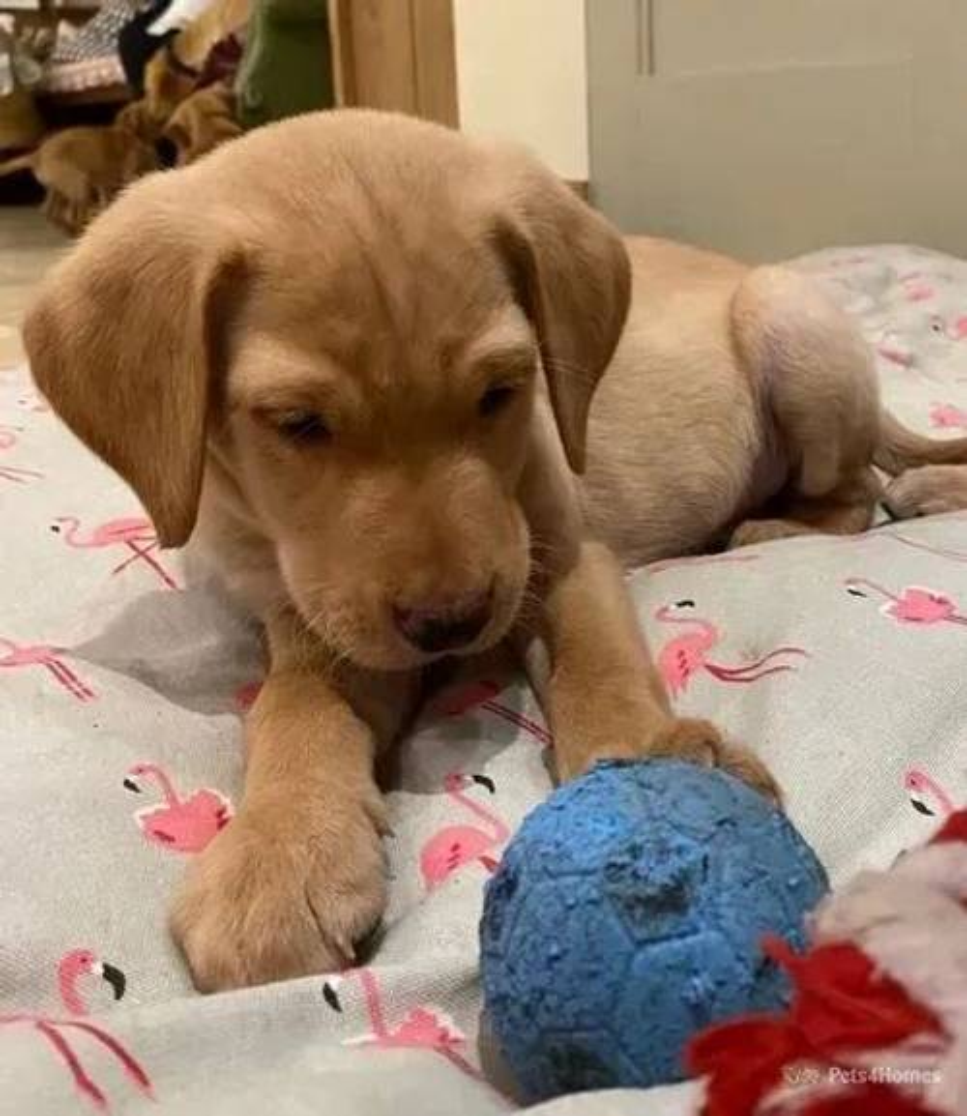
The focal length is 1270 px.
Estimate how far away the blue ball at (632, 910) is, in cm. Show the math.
Edges: (485, 889), (829, 889)
Physical size: about 5.9 cm
Size in pixels = 829 - 485 = 344 px
Depth = focal length * physical size / size in pixels = 1270 * 5.9 / 344 = 21.8 cm
